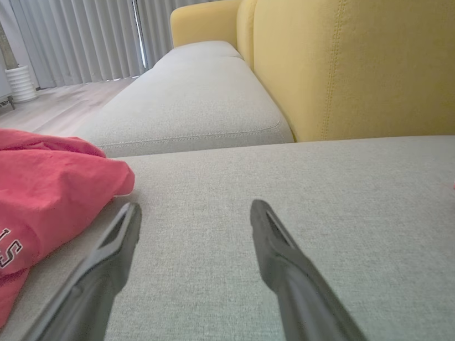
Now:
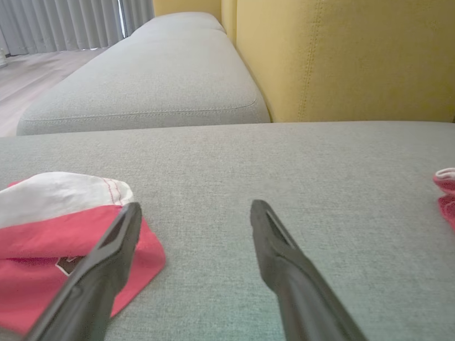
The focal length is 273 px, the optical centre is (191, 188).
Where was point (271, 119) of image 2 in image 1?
[295, 139]
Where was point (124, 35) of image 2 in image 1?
[145, 66]
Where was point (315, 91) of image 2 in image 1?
[337, 112]
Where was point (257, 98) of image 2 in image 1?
[280, 120]
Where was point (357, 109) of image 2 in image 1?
[379, 126]
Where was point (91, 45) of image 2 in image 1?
[114, 76]
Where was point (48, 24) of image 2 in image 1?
[75, 59]
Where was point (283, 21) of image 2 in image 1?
[302, 50]
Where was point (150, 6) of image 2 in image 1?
[168, 38]
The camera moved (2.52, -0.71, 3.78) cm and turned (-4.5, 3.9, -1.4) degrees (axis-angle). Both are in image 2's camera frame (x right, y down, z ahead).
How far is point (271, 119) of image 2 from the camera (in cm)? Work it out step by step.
In image 1: (295, 139)
Lens distortion: small
Corrected for the turn = (295, 139) rotated by (4.5, -3.9, 1.4) degrees = (277, 120)
Disparity in x = 277 - 271 = 6 px, too small to triangulate
Estimated depth ~ 59.6 cm
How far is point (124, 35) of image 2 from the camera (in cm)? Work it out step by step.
In image 1: (145, 66)
Lens distortion: small
Corrected for the turn = (145, 66) rotated by (4.5, -3.9, 1.4) degrees = (127, 36)
Disparity in x = 127 - 124 = 3 px, too small to triangulate
Estimated depth ~ 335.9 cm
